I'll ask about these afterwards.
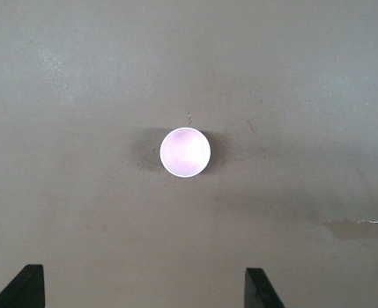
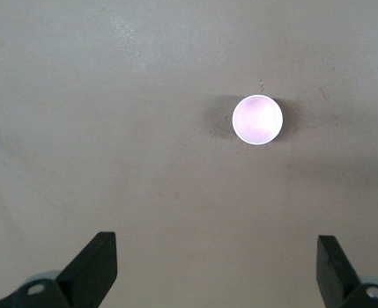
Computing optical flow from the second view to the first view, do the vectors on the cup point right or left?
left
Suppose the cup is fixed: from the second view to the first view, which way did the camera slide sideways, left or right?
right
